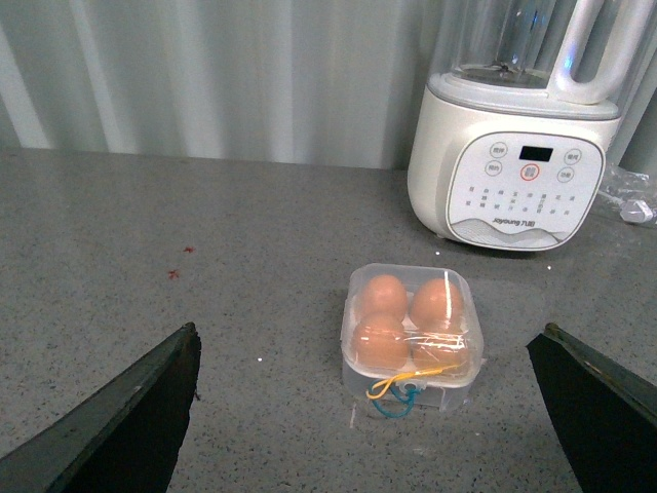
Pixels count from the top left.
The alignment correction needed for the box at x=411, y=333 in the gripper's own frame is 4.9 centimetres right and 12.2 centimetres down.
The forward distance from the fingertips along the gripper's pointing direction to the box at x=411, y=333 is 14.2 centimetres.
